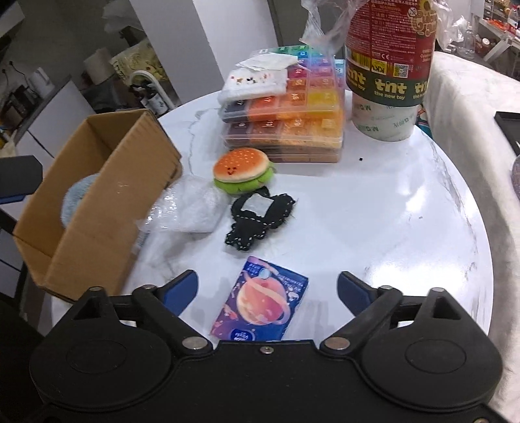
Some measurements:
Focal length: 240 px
How wide do my fingers need to spread to hold the orange burger-shaped toy? I need it in millimeters. Roughly is fine. Tell me briefly. Answer: Side to side, the width of the orange burger-shaped toy is about 58 millimeters.
